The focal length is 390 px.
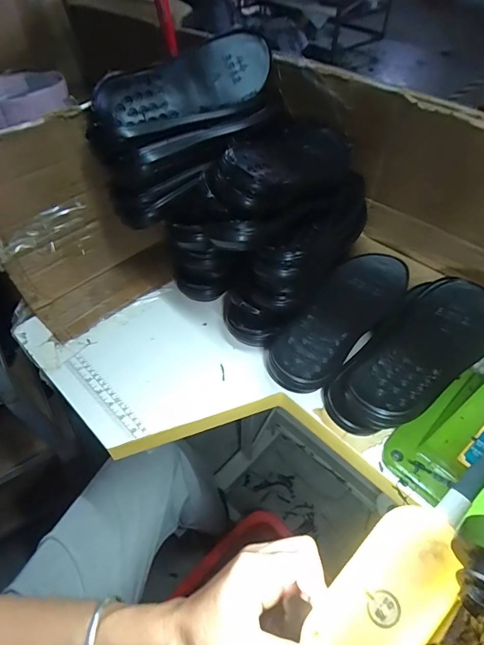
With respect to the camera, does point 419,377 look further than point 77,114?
No

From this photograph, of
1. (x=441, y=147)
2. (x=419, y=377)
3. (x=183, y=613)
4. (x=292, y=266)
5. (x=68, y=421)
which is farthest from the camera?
(x=68, y=421)

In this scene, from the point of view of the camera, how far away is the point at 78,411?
505 mm

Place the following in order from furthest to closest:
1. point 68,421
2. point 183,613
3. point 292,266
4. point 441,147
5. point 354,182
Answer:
point 68,421, point 354,182, point 441,147, point 292,266, point 183,613

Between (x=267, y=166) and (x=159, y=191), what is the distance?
171mm

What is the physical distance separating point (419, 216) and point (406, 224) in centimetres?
2.8

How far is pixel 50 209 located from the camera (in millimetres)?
591

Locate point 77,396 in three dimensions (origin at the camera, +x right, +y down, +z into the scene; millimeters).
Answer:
(-218, 98, 520)

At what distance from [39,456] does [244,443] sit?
1.770 ft

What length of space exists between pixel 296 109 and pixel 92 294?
44.9 centimetres

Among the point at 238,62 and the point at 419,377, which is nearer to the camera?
the point at 419,377

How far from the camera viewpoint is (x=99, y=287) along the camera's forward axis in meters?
0.646

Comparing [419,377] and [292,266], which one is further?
[292,266]

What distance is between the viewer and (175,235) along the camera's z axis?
0.532 m

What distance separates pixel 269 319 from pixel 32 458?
66.9 cm

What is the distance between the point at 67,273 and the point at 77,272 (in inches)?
0.62

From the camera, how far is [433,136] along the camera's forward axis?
0.548m

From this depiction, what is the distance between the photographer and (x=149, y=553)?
59.2cm

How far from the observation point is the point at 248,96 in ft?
1.955

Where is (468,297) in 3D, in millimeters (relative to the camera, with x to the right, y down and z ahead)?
(317, -35, 550)

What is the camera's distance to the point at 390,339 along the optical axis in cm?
50.4

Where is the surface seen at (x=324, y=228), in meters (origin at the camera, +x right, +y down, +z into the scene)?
(0.118, -0.135, 0.566)

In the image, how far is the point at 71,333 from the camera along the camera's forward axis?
58.5 cm
